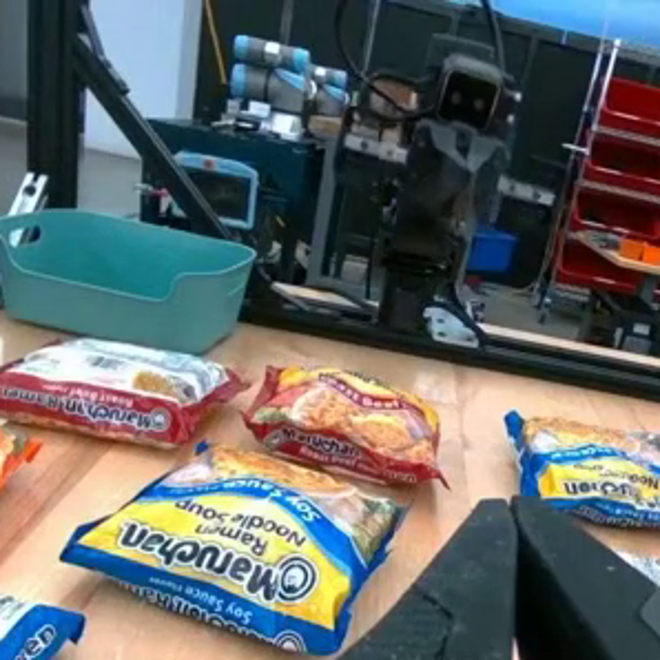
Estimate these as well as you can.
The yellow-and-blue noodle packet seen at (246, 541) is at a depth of 13 inches.
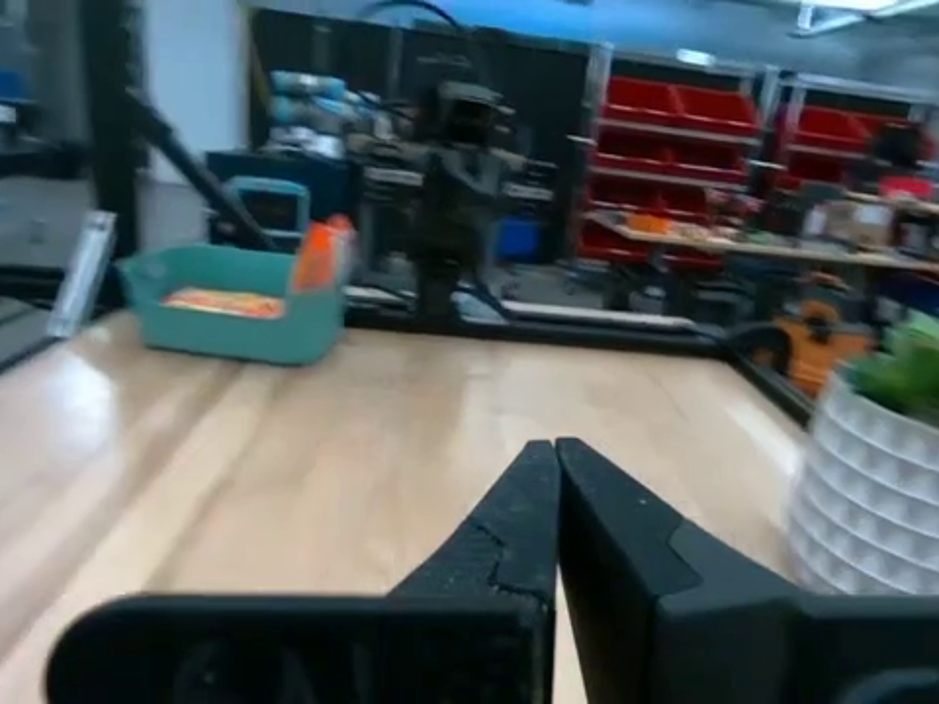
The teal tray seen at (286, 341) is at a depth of 21 inches.
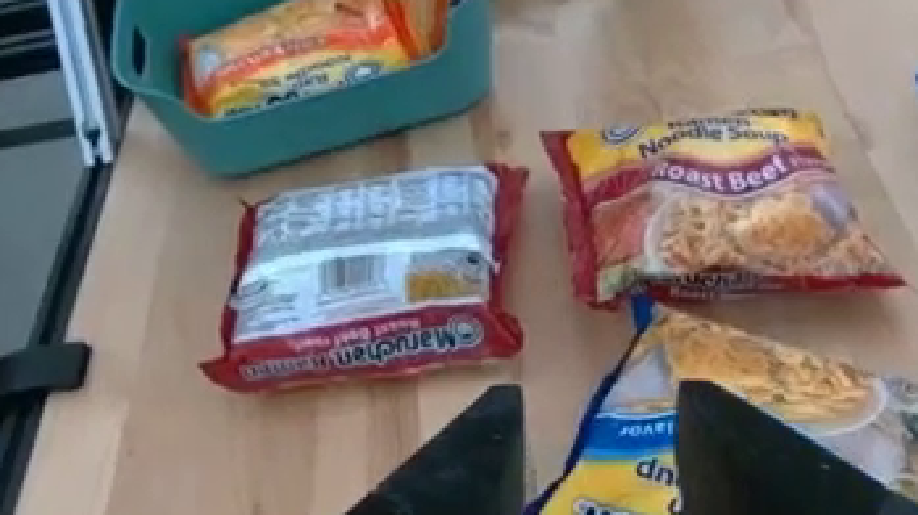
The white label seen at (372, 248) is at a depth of 15 inches.
